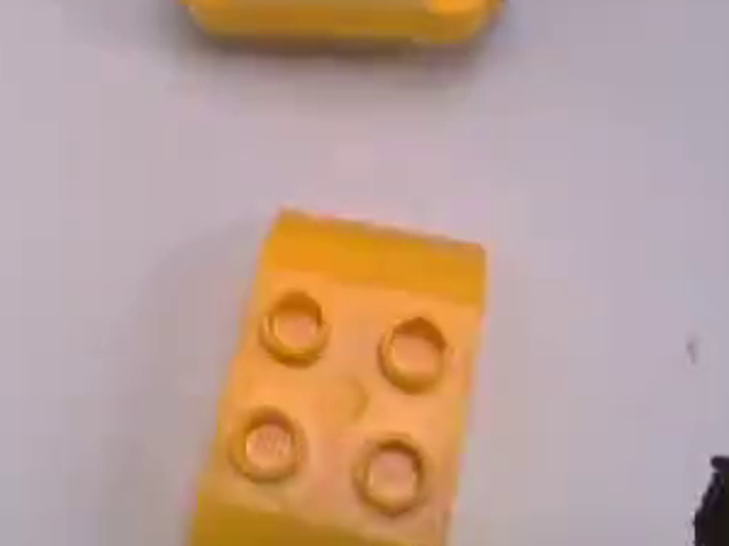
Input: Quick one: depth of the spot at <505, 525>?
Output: I'd estimate 0.143 metres.
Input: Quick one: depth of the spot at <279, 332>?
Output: I'd estimate 0.124 metres.
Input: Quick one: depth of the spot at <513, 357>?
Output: I'd estimate 0.152 metres.
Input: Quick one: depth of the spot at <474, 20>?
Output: I'd estimate 0.154 metres.
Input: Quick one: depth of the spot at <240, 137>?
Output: I'd estimate 0.165 metres.
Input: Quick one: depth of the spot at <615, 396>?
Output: I'd estimate 0.150 metres.
